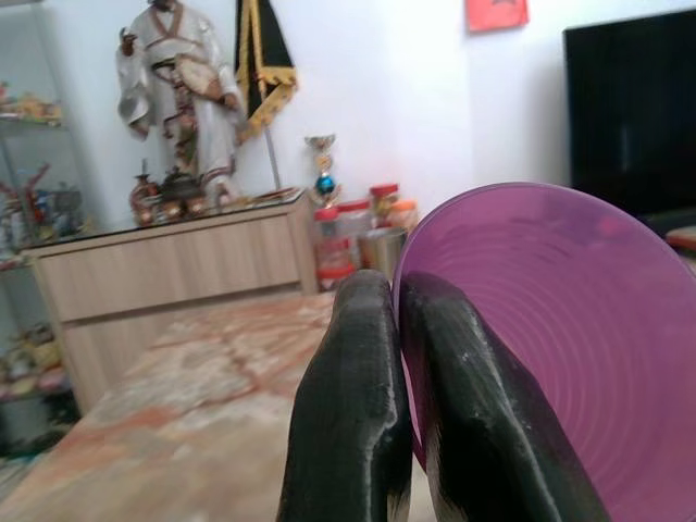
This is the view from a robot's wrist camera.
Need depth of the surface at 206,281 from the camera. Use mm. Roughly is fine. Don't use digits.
nine hundred seventy-one millimetres

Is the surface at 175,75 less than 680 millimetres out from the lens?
no

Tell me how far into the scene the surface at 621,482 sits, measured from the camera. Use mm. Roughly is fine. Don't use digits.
one hundred five millimetres

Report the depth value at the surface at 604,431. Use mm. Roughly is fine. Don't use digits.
one hundred seventeen millimetres

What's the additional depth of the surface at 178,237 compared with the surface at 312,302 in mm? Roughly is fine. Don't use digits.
one hundred forty-four millimetres

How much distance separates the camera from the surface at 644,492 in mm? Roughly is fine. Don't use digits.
one hundred millimetres

